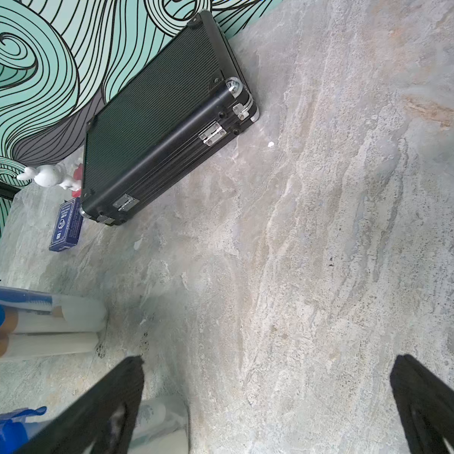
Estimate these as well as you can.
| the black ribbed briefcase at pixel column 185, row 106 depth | 33.5 cm. |
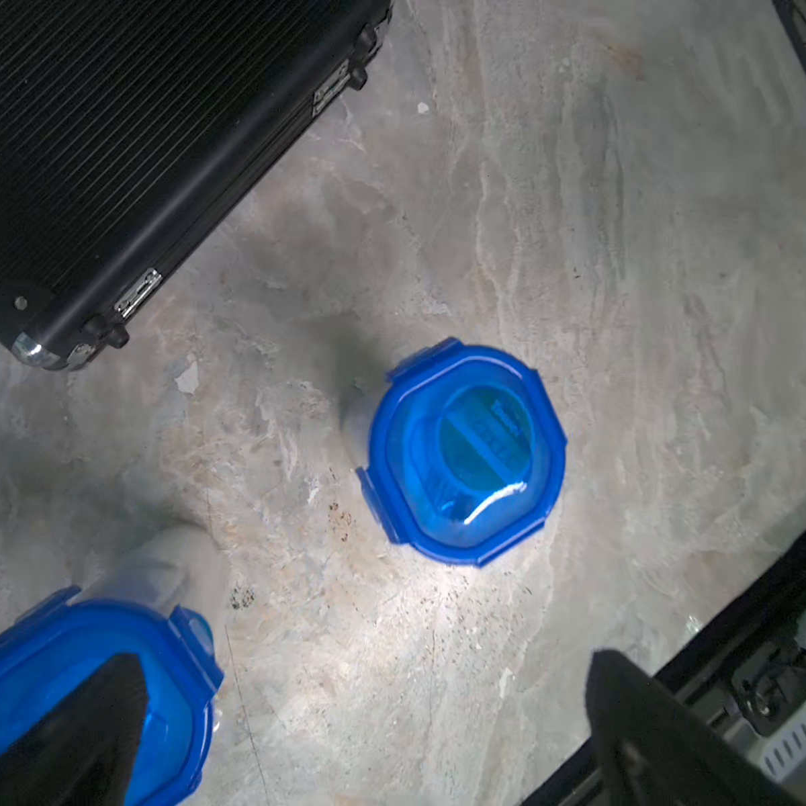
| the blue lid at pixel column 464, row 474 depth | 18.8 cm. |
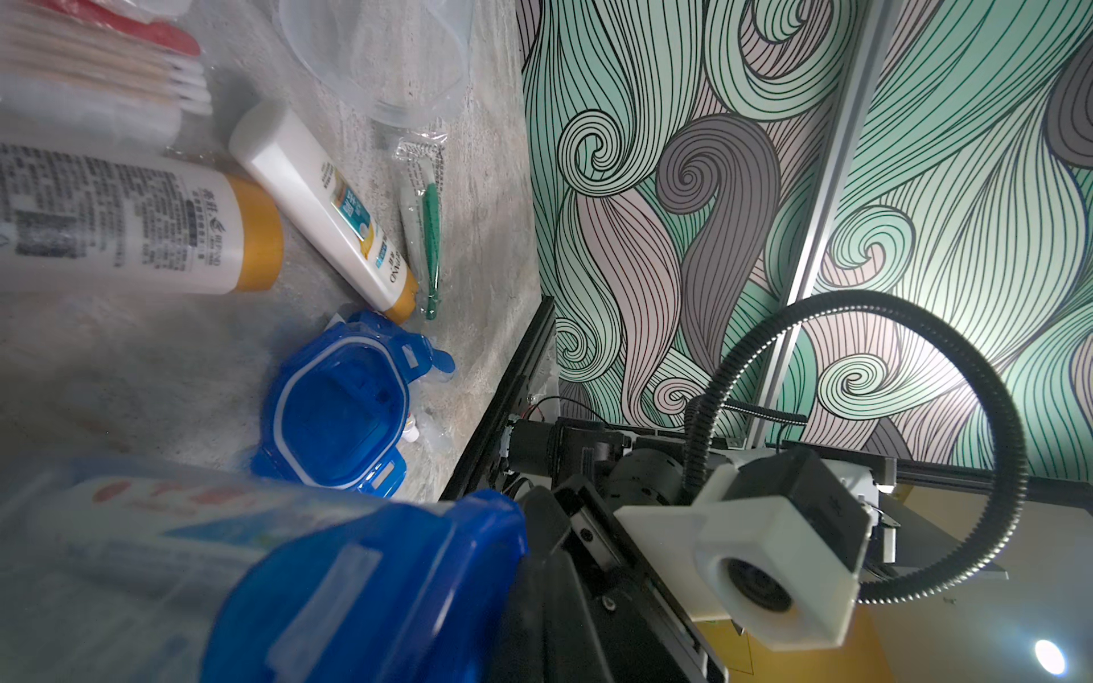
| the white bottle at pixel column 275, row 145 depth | 14.9 cm. |
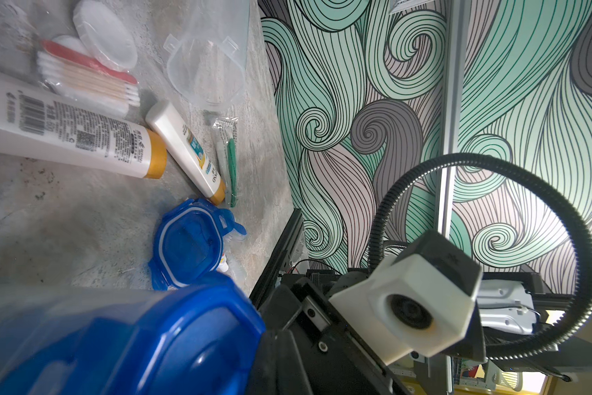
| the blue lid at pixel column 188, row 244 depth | 24.4 cm. |
